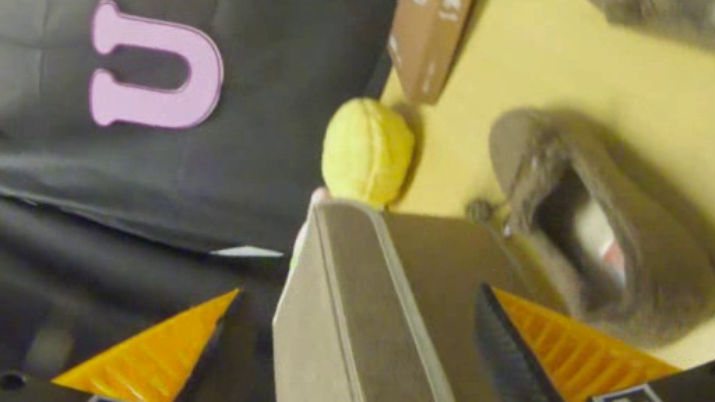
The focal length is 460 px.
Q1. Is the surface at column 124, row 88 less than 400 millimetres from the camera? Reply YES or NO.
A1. NO

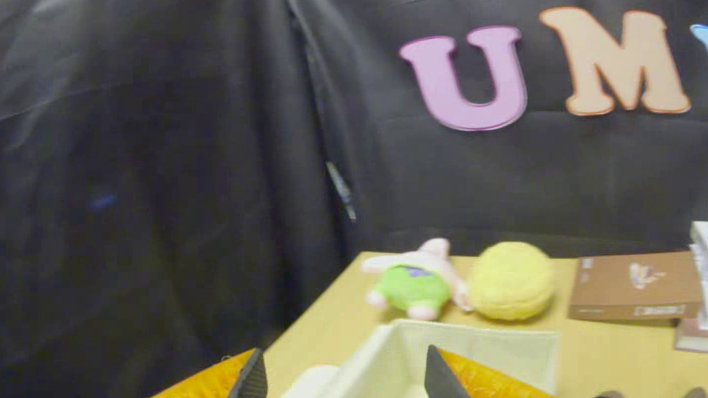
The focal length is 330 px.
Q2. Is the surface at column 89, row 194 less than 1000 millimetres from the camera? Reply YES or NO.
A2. YES

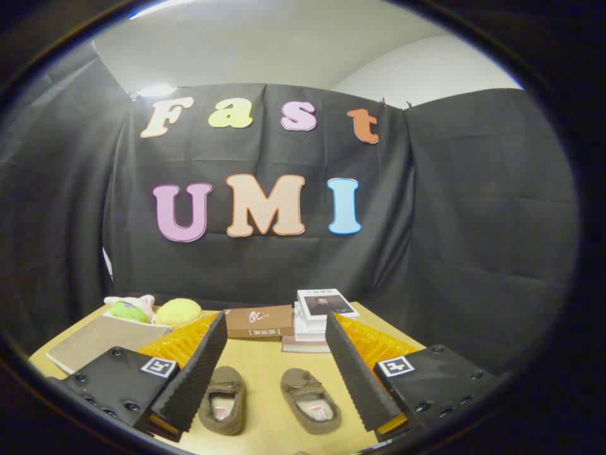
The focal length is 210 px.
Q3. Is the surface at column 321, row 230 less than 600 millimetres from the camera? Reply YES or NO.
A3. NO

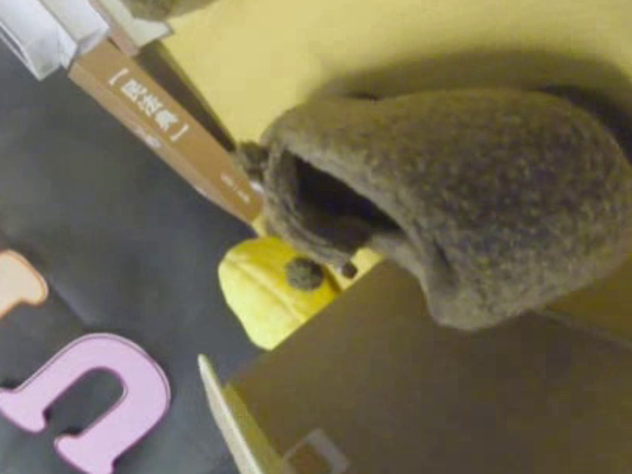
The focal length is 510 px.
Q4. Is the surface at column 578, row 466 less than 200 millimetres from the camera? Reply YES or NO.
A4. YES

